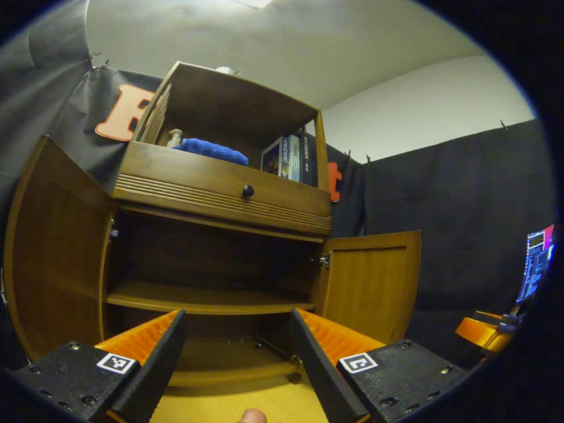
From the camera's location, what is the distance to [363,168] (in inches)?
57.91

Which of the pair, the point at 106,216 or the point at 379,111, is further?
the point at 379,111

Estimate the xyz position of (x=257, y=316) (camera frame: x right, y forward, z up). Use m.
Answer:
(-0.086, 0.817, -0.517)

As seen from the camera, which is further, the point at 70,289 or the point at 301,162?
the point at 301,162

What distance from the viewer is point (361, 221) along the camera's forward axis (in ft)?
4.388

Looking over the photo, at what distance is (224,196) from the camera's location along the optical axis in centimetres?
43.6

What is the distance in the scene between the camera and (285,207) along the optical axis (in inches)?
20.43

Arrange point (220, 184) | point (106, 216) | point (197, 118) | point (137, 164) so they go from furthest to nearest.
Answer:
point (197, 118)
point (220, 184)
point (137, 164)
point (106, 216)

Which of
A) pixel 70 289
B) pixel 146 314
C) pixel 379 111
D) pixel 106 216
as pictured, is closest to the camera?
pixel 70 289

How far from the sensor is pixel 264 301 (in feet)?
1.856

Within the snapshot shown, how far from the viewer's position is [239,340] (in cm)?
74.8

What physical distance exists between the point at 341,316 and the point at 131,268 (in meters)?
0.659

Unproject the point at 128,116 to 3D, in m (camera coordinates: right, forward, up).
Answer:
(-0.591, 0.612, 0.452)

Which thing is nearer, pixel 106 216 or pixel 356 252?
pixel 106 216

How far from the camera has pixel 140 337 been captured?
0.270ft

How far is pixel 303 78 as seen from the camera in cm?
178.8

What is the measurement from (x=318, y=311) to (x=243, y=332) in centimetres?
45.2

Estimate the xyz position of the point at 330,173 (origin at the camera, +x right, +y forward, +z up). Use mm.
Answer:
(294, 1225, 251)

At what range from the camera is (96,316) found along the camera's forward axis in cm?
21.2

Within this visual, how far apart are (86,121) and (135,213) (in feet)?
1.984

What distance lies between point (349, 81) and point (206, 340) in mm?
2628

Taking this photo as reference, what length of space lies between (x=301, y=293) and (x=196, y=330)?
0.451 meters

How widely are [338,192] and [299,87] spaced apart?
150.8 centimetres
